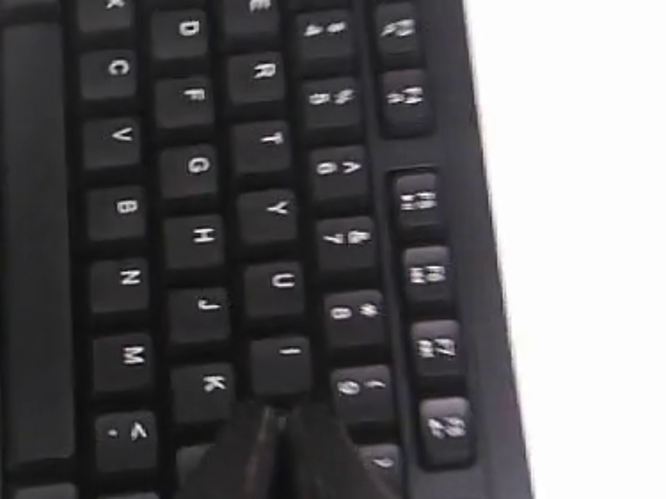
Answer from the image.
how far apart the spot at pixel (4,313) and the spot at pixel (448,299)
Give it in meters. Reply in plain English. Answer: Straight-line distance, the spot at pixel (4,313) to the spot at pixel (448,299): 0.109 m.
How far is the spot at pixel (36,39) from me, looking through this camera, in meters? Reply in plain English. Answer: Along the camera's viewing axis, the spot at pixel (36,39) is 0.226 m out.
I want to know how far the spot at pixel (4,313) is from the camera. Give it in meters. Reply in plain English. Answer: The image puts the spot at pixel (4,313) at a depth of 0.211 m.
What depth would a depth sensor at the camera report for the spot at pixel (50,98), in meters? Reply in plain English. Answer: From the viewpoint of this photo, the spot at pixel (50,98) is 0.222 m away.
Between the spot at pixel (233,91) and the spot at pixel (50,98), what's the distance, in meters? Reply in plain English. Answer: Between the spot at pixel (233,91) and the spot at pixel (50,98), the distance is 0.047 m.
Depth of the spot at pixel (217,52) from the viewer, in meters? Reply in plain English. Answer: The spot at pixel (217,52) sits 0.230 m from the camera.
